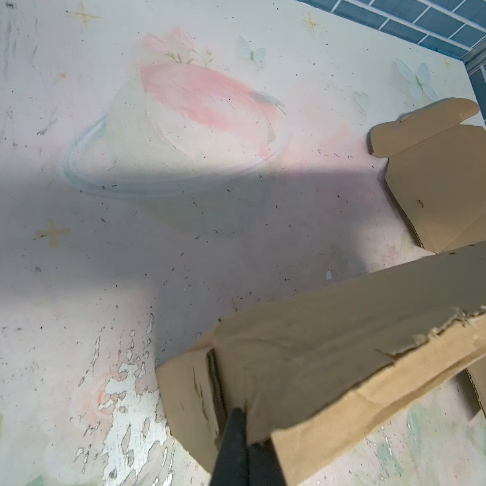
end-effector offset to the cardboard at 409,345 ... right 56 mm, then up 20 mm, then forward 10 mm
